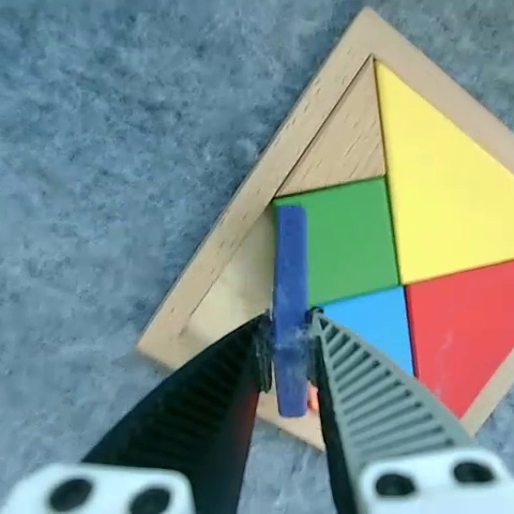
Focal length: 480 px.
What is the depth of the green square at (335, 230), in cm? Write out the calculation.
Real size ≈ 3.5 cm
Opposite edges: (327, 188), (350, 297)
Size in the image = √((350 − 327)² + (297 − 188)²) = 111 px
Depth = focal length × real size / size in the image = 480 × 3.5 / 111 = 15.1 cm
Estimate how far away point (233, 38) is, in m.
0.14
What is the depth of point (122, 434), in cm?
8.6
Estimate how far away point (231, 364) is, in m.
0.11
